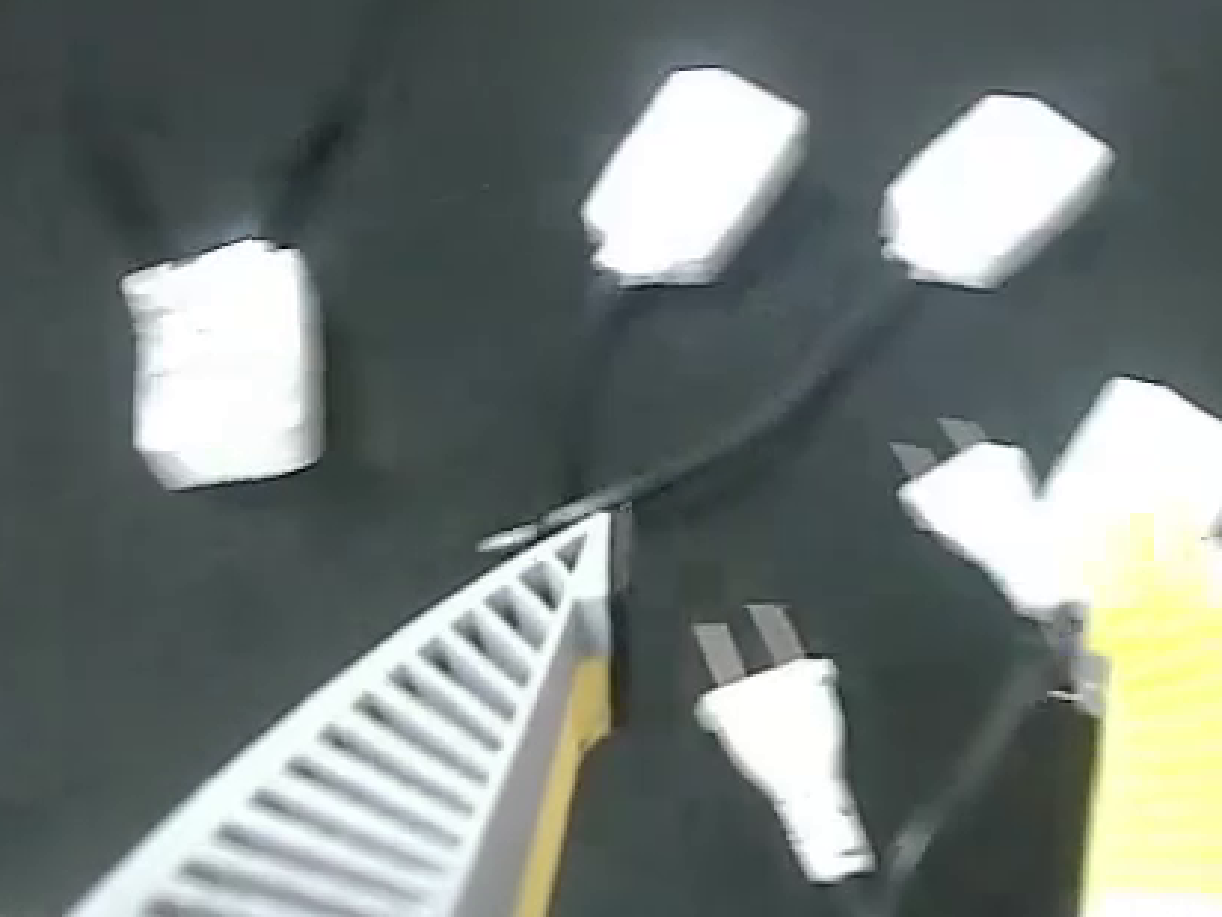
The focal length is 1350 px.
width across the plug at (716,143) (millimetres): 37
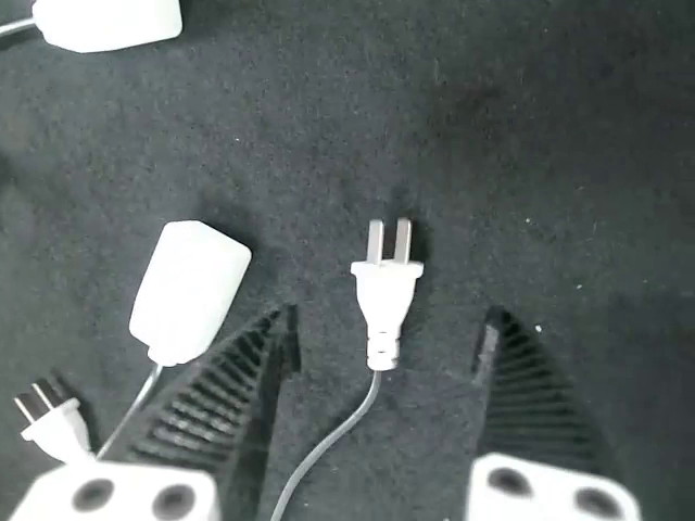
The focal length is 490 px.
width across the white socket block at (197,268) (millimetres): 33
